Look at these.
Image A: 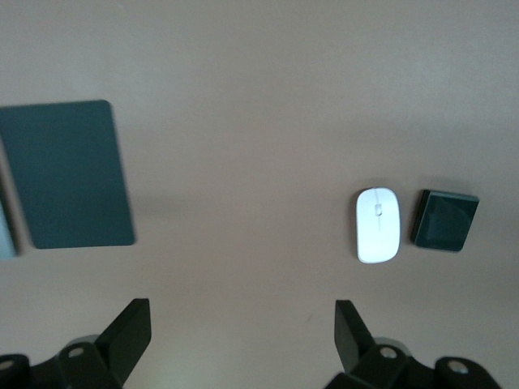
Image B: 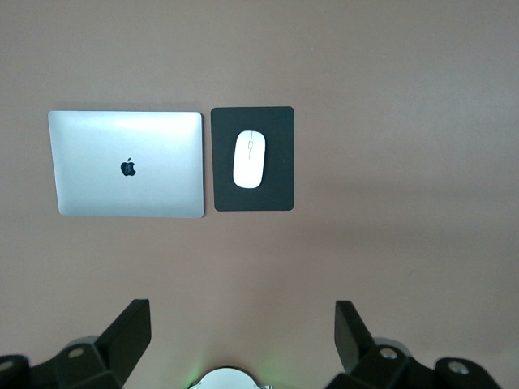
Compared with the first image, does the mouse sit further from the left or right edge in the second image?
right

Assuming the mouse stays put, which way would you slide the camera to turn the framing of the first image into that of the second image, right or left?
right

